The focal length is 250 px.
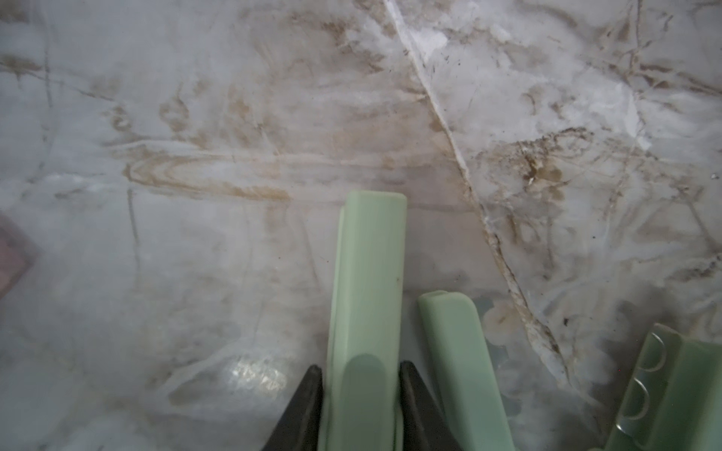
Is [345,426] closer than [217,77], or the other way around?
[345,426]

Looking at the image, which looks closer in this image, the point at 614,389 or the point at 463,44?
the point at 614,389

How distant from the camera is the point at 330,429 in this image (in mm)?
77

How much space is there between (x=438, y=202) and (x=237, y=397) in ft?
0.385

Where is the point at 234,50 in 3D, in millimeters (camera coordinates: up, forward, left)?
(87, 128, 62)

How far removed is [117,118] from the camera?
12.0 cm

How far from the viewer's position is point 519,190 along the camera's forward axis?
0.397 feet

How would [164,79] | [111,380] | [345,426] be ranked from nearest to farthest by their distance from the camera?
[345,426], [111,380], [164,79]

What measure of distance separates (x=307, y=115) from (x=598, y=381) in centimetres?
17.3

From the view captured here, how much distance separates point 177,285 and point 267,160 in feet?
0.214

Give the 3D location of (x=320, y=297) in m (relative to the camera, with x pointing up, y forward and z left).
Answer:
(-0.026, 0.110, 0.016)

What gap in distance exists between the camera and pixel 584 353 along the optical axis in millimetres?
111

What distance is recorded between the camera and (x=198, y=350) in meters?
0.106

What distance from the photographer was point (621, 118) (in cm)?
12.8

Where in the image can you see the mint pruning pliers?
(367,273)

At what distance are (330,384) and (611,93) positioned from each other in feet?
0.609

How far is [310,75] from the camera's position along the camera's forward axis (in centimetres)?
12.7

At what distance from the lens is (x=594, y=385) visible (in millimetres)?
109
